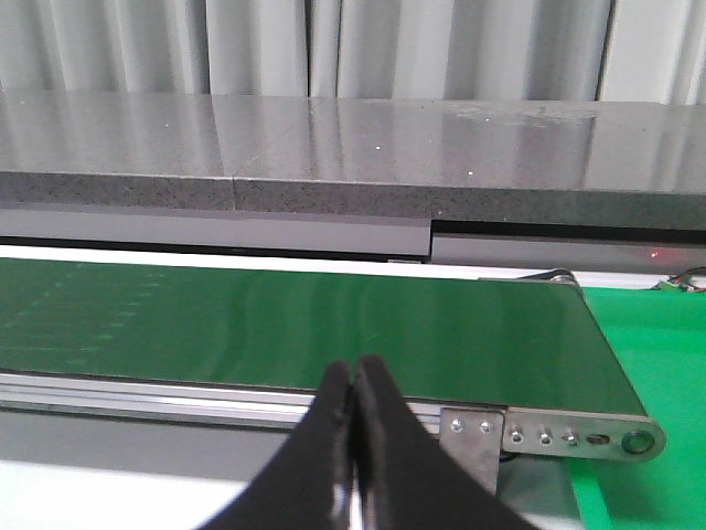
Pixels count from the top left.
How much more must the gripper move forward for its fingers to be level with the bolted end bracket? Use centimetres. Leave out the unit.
14.9
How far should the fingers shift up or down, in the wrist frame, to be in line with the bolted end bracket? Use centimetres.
12.6 down
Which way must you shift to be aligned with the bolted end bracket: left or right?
right
